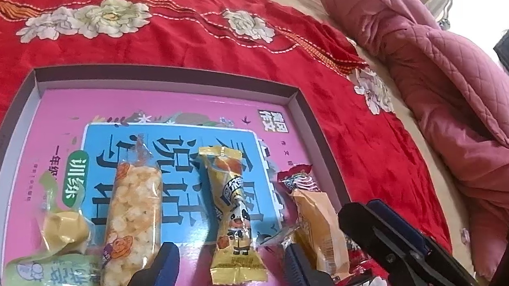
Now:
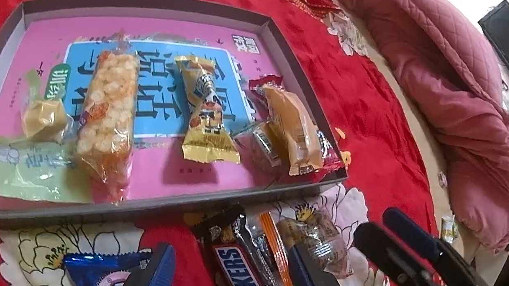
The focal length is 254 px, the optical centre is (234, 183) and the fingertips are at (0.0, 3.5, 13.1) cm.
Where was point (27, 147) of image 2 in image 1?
[50, 261]
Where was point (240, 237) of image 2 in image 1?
out of view
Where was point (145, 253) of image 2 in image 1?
out of view
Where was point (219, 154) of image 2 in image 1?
[247, 272]
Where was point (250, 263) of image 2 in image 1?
out of view
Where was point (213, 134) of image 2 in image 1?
[241, 255]
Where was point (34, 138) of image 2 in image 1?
[56, 253]
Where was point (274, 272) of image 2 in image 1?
out of view
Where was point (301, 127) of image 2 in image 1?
[330, 240]
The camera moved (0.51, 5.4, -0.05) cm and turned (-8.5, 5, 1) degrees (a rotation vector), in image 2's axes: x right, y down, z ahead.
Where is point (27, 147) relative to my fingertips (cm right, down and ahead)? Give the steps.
In image 1: (50, 261)
Lens distortion: too large to triangulate
Estimated depth: about 11.4 cm
Right of the camera: about -12.5 cm
Down from the camera: about -2.2 cm
Offset = (right, down, depth) - fingertips = (-12.5, -2.2, 11.4) - (0.0, 3.5, 13.1) = (-12.5, -5.7, -1.7) cm
Between the fingers? no
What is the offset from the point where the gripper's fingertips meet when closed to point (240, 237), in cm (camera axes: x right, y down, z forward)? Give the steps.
In image 1: out of view, so can't triangulate
Estimated depth: about 15.3 cm
Right of the camera = (x - centre x) * depth / focal length = (240 - 234) * 15.3 / 254 = 0.4 cm
Down from the camera = (y - centre y) * depth / focal length = (237 - 183) * 15.3 / 254 = 3.3 cm
Offset = (right, down, depth) - fingertips = (0.4, 3.3, 15.3) - (0.0, 3.5, 13.1) = (0.4, -0.2, 2.2) cm
Between the fingers? no
